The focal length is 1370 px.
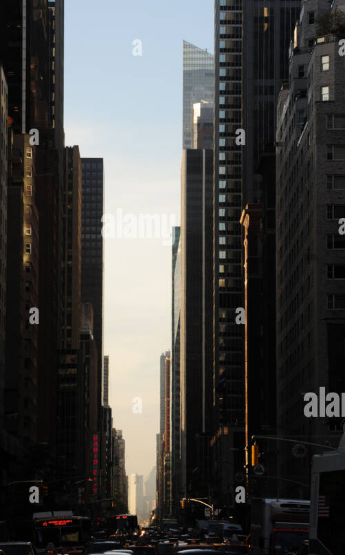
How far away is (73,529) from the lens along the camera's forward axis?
2980 inches

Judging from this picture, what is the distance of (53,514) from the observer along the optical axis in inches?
3055

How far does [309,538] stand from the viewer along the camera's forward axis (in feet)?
84.9

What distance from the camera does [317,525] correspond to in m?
25.5

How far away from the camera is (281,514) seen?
48.3 metres

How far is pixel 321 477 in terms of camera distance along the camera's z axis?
85.6 ft

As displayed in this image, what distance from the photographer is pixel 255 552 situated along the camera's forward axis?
5067 cm

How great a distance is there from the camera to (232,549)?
52842mm

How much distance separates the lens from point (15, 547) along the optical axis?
134 feet

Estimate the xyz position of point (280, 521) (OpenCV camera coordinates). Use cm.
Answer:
(372, 845, 4772)

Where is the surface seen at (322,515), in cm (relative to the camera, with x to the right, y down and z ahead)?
(276, 437, 2537)

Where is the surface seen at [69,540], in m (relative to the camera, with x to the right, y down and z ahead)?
(-5.67, 14.39, 75.27)
